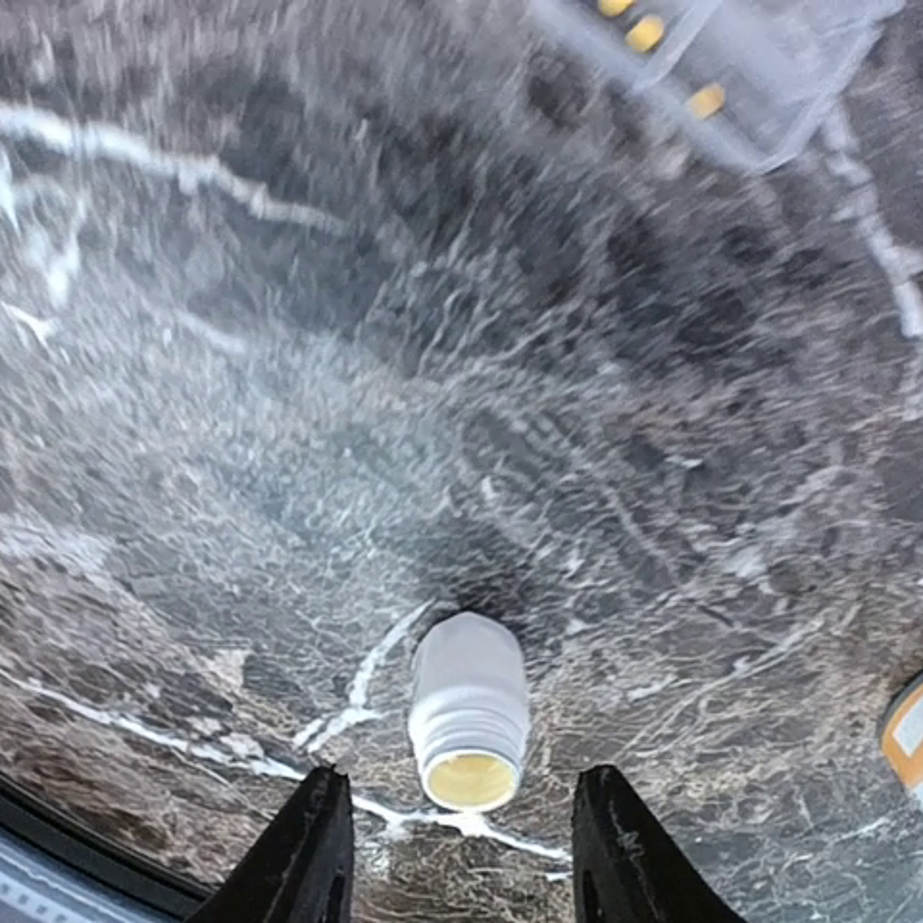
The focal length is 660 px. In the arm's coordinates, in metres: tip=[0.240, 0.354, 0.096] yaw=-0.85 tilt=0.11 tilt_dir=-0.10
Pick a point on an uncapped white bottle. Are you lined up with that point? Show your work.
Uncapped white bottle: pixel (470, 710)
Where the gripper would land: (439, 555)
Offset right in the image ~ 0.004 m
Offset up in the image ~ -0.020 m
Image right, in the arm's axes = (cos(yaw), sin(yaw)) = (cos(-0.85), sin(-0.85)) = (0.660, -0.751)
Image up, in the arm's axes = (-sin(yaw), cos(yaw)) = (0.751, 0.660)
Move = offset right * image right + offset up * image up = 0.004 * (0.660, -0.751) + (-0.020) * (0.751, 0.660) = (-0.012, -0.016) m
Goal = tip + move = (0.240, 0.354) + (-0.012, -0.016) = (0.228, 0.338) m
Length of the move = sqrt((-0.012)**2 + (-0.016)**2) = 0.02000 m
Lined up (within 0.02 m)? 0.02000 >= 0.02, so no
